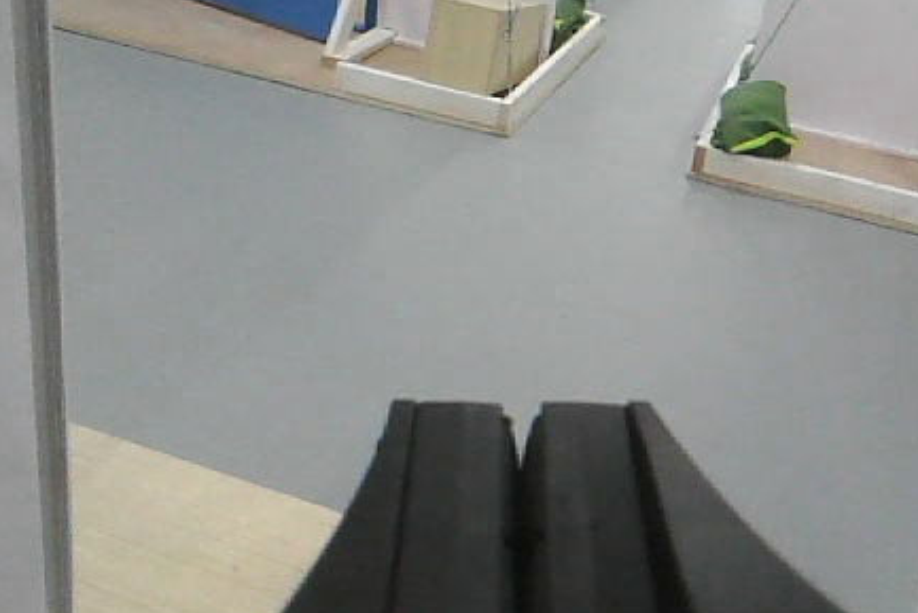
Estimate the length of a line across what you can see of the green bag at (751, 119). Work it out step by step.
Real size: about 18.4 cm
Opposite edges: (719, 119), (787, 119)
Size in pixels = 787 - 719 = 68 px
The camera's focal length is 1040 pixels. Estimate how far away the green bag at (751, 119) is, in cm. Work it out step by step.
Depth = focal length * real size / size in pixels = 1040 * 18.4 / 68 = 281.4 cm
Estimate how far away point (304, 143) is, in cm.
267.3
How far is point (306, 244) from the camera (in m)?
2.187
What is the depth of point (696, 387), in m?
1.898
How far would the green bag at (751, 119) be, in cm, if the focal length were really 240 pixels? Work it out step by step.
Depth = focal length * real size / size in pixels = 240 * 18.4 / 68 = 64.9 cm
